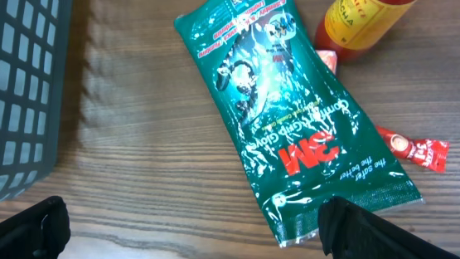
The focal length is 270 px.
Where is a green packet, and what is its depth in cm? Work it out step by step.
Pixel: (316, 155)
Edge pixels: (236, 148), (339, 82)
Span in the image = √((339 - 236)² + (148 - 82)²) = 122 px
True span ≈ 12.7 cm
Depth = focal length · true span / span in the image = 270 · 12.7 / 122 = 28.1 cm
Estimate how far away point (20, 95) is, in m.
0.270
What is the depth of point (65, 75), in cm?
37.2
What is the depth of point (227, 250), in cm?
31.0
